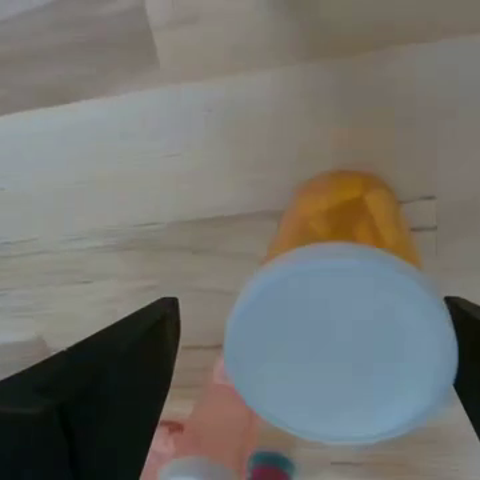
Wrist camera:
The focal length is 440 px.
- With the camera held level facing north, which way from centre lies the white cap at pixel (x=340, y=339), east or west?
= east
- In standard image coordinates, where y grows downward, which of the orange medicine bottle at pixel (x=344, y=212) or the white cap at pixel (x=340, y=339) has the smaller y value?
= the orange medicine bottle
